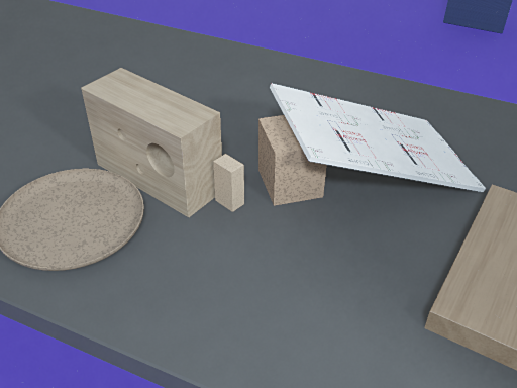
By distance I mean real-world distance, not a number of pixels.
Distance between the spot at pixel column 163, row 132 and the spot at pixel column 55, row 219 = 151 mm
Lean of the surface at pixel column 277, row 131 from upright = 90°
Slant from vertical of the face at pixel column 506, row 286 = 90°
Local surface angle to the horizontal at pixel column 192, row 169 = 90°
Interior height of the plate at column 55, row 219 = 10 mm
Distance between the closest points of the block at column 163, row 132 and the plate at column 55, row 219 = 6 mm
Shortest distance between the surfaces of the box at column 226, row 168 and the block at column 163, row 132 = 4 mm
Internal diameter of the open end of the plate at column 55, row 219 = 144 mm
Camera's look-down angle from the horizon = 41°
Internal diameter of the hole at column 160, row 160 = 38 mm
